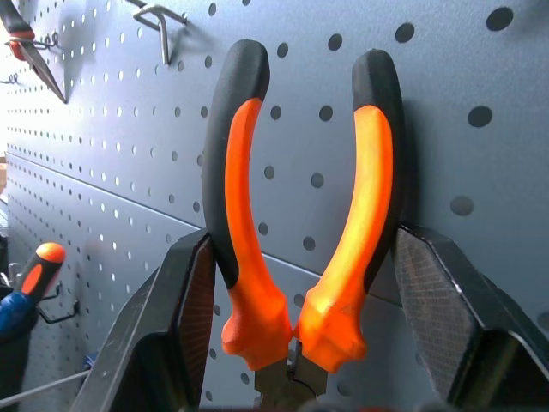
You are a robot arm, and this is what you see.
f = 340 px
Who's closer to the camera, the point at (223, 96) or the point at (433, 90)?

The point at (223, 96)

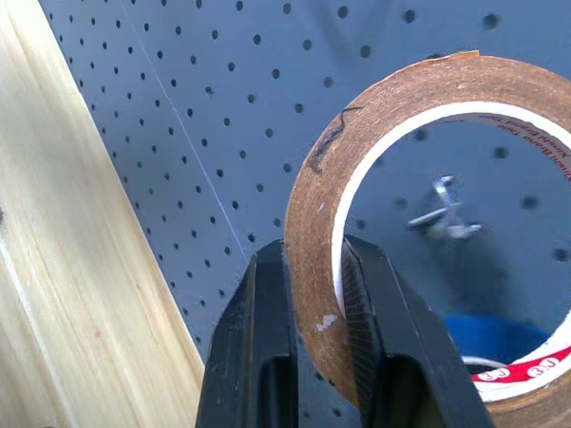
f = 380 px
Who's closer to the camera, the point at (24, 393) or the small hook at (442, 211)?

The small hook at (442, 211)

